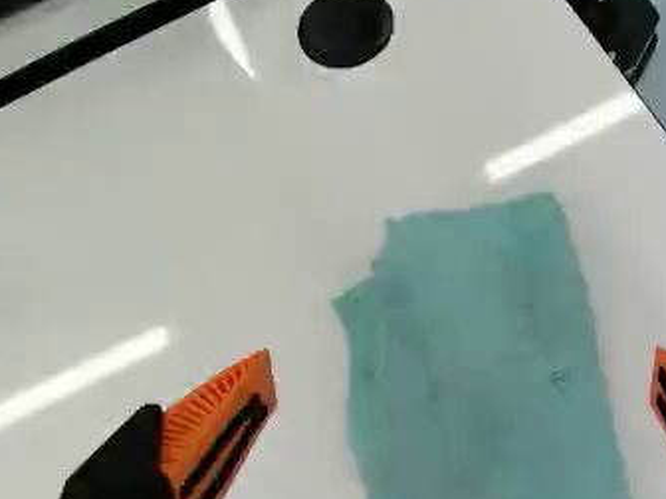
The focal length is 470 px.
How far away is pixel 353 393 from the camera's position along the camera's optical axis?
355mm

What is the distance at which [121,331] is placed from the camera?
0.433m

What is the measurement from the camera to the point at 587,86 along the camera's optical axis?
0.368 metres

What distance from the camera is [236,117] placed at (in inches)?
18.18

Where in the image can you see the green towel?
(486,379)

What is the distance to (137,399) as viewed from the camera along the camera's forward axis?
410 mm

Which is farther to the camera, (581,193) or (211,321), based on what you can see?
(211,321)

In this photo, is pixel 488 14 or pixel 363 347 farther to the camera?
pixel 488 14

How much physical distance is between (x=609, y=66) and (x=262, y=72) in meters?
0.312

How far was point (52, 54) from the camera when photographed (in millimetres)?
538

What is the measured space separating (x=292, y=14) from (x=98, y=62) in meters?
0.192

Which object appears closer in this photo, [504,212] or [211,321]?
[504,212]

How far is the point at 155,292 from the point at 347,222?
167 millimetres

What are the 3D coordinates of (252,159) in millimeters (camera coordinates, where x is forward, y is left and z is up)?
(444, 65, 78)

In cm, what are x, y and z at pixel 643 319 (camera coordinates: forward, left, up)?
(30.5, -22.5, -5.2)

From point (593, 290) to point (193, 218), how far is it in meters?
0.335

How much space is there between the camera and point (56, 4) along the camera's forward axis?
55.6 cm

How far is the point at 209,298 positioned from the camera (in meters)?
0.419
